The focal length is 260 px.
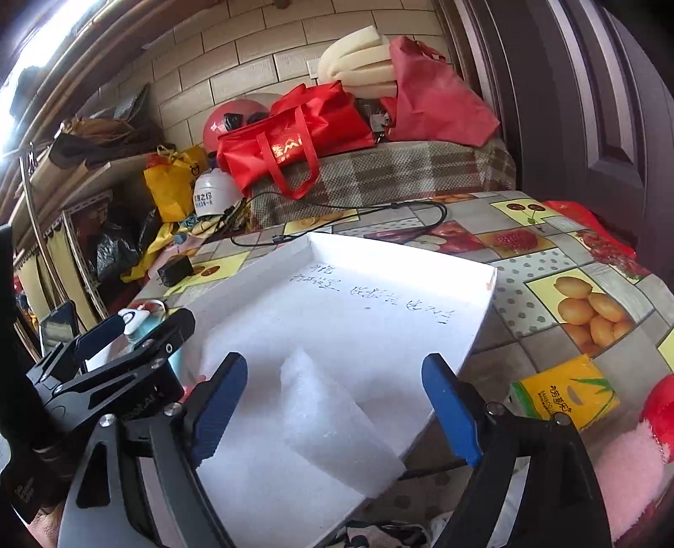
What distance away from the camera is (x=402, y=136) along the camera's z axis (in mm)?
564

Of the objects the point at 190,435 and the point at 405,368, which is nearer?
the point at 190,435

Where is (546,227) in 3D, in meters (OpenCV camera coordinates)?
(0.321, -0.086, 0.287)

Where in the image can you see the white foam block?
(332, 426)

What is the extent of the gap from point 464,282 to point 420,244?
0.437 feet

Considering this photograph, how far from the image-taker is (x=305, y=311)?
0.252m

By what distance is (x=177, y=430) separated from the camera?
0.061 m

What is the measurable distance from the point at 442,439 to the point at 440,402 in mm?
55

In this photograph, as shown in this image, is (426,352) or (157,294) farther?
(157,294)

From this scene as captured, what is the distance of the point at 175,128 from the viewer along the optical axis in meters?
0.738

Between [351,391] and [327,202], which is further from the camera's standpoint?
[327,202]

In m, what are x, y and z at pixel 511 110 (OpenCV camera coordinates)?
(0.465, -0.455, 0.441)

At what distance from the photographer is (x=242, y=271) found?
0.924 ft

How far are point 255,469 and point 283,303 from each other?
17.4cm

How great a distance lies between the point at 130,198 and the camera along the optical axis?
0.726 m

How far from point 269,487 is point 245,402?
7.1 centimetres

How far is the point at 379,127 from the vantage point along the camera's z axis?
64.4 centimetres

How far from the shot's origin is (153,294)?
15.21 inches
